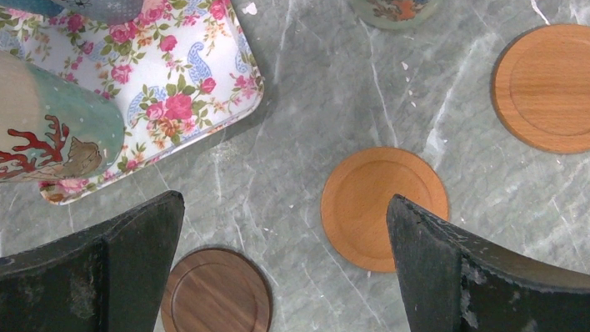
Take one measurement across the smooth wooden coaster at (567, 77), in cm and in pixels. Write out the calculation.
Actual span ~ 9.0 cm
Edges: (560, 153), (570, 25)
Span in pixels = sqrt((570 - 560)**2 + (153 - 25)**2) = 128 px
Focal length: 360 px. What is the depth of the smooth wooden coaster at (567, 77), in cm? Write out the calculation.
Depth = focal length * actual span / span in pixels = 360 * 9.0 / 128 = 25.3 cm
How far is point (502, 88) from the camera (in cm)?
25.1
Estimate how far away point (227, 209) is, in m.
0.29
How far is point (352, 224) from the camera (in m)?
0.26
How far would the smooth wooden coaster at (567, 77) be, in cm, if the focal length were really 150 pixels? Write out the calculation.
Depth = focal length * actual span / span in pixels = 150 * 9.0 / 128 = 10.5 cm
